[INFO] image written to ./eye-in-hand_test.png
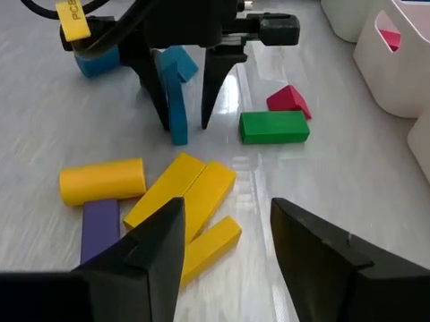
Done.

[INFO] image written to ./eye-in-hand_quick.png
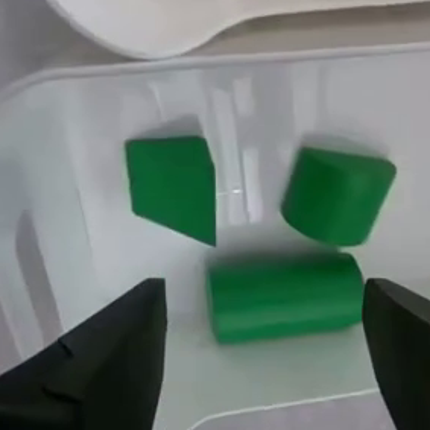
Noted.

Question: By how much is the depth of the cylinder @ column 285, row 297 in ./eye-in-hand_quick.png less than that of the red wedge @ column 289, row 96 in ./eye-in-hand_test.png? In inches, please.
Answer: 3.4 in

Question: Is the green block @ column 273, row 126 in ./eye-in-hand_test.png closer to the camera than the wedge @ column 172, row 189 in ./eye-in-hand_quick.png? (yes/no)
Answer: no

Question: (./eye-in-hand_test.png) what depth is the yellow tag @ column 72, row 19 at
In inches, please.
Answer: 6.9 in

